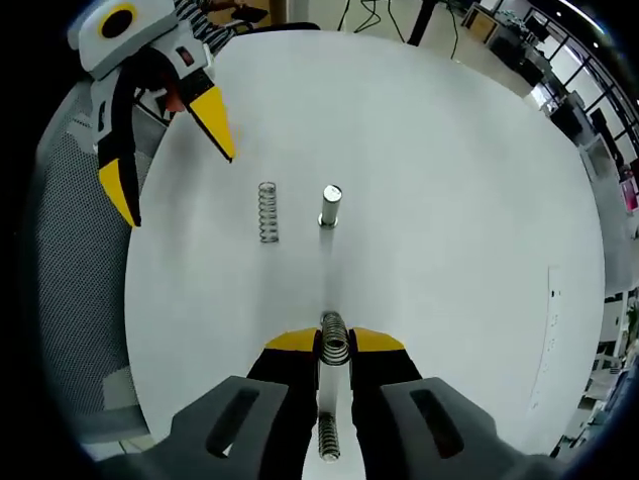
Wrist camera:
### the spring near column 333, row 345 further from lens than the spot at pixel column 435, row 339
Nope

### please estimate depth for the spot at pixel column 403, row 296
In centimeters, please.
16.8

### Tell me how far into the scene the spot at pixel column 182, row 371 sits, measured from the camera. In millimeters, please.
144

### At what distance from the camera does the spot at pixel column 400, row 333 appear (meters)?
0.161

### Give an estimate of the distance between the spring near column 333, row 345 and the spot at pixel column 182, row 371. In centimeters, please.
16.0

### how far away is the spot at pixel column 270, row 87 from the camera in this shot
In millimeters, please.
218

